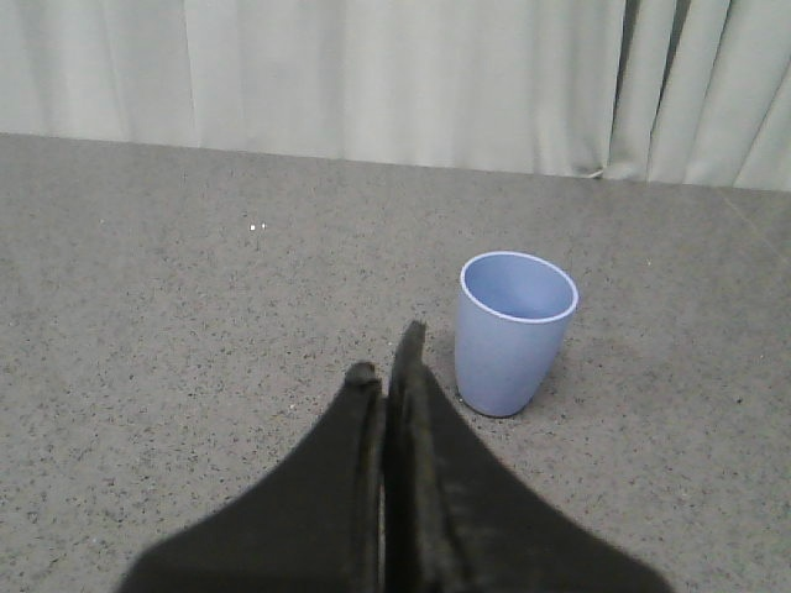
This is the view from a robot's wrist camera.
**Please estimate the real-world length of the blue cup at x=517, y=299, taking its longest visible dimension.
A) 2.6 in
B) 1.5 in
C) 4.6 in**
C

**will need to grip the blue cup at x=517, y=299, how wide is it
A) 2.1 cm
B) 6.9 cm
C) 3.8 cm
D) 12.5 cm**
B

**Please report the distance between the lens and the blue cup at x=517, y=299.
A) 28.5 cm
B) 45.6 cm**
B

